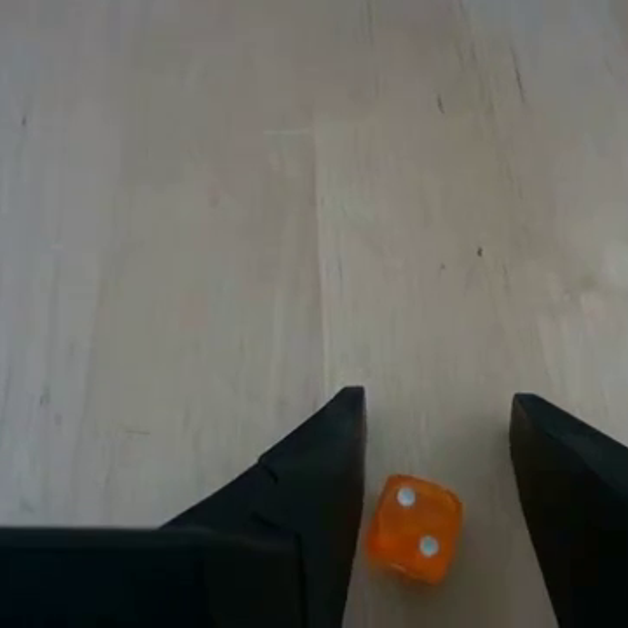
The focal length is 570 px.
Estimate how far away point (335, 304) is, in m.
0.130
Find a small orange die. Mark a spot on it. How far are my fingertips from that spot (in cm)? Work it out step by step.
Where the fingertips would meet: at (432, 418), depth: about 11.0 cm
Small orange die: at (416, 520), depth: about 9.4 cm
Ahead = object depth - fingertip depth = 9.4 - 11.0 = -1.6 cm
Right of the fingertips: about -0.4 cm
Down from the fingertips: about 1.4 cm
Distance = sqrt(ahead^2 + right^2 + down^2) = sqrt((-1.6)^2 + (-0.4)^2 + 1.4^2) = 2.2 cm
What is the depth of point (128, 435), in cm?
11.8
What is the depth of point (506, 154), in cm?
14.7
